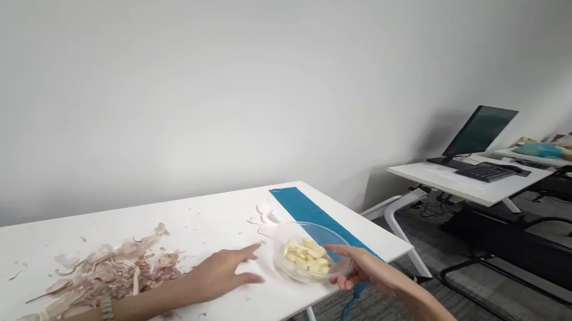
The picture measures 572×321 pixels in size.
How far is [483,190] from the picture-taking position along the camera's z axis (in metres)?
1.04

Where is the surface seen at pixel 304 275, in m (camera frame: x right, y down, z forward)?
(0.031, 0.258, 0.333)

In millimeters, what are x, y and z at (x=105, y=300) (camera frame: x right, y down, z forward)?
(-189, 199, 165)

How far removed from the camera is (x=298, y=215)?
55.6cm

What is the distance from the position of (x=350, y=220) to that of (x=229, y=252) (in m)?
0.40

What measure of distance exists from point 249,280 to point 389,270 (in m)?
0.20

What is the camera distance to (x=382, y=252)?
0.49m

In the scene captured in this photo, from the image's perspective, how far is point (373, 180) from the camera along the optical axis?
1395mm

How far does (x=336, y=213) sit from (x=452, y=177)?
2.875 ft

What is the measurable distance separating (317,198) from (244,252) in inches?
16.03

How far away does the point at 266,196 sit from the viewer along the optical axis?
2.019 feet

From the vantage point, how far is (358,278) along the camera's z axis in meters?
0.35

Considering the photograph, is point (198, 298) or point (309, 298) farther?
point (309, 298)

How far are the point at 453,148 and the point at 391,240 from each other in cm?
106.7

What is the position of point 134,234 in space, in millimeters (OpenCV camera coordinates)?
(-318, 210, 354)

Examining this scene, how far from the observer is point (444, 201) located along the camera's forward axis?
121.7cm

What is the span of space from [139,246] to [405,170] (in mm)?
1301

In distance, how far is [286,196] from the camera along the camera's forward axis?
2.103 ft

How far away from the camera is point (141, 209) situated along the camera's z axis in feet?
1.41
